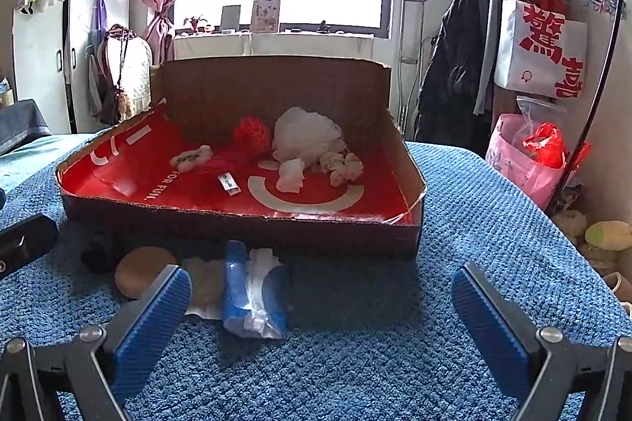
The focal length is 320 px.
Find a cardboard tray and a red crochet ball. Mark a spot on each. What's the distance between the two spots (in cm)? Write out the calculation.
Cardboard tray: pixel (208, 94), depth ≈ 45.3 cm
Red crochet ball: pixel (251, 134), depth ≈ 39.6 cm
Difference in the image plane ≈ 11.0 cm
Depth difference = 45.3 − 39.6 = 5.7 cm
Straight-line distance = √(difference in the image plane² + depth difference²) = √(11.0² + 5.7²) = 12.4 cm
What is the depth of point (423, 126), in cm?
125.0
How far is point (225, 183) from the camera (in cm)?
30.9
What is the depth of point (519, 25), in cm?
80.3
